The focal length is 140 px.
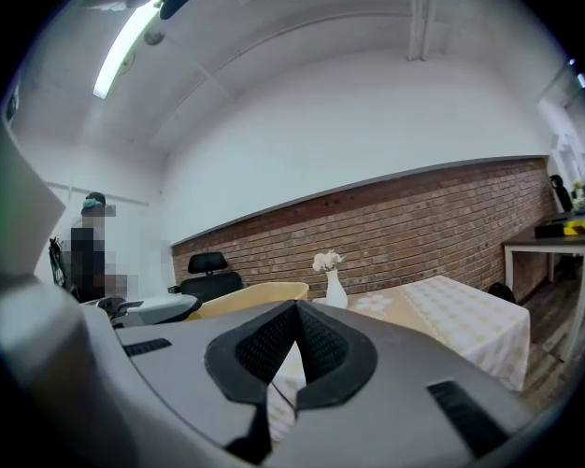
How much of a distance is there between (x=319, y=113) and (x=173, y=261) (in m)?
2.685

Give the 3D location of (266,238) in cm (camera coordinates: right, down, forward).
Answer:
(-22.2, 4.1, 120.8)

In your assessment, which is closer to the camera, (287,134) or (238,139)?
(287,134)

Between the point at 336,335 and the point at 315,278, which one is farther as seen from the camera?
the point at 315,278

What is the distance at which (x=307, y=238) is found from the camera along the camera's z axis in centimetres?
107.1

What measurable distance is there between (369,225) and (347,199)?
9.77 inches

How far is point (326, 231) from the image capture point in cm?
102.3

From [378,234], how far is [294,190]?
66.6 centimetres

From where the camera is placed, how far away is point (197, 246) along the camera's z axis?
1.581m

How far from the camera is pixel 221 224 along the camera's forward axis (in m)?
1.243

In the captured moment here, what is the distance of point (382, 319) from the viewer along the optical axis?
0.443 meters

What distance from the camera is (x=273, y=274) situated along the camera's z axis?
116.3 cm

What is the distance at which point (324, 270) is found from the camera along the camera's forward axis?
66.1 cm

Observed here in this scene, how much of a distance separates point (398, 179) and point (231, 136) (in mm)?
1639

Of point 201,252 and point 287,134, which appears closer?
point 287,134

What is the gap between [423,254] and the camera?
0.752 meters

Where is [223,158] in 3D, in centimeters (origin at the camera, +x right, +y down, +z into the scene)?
(-72.1, -78.8, 128.7)

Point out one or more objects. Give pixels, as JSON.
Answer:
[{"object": "person", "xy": [89, 247]}, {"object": "container", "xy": [248, 297]}]
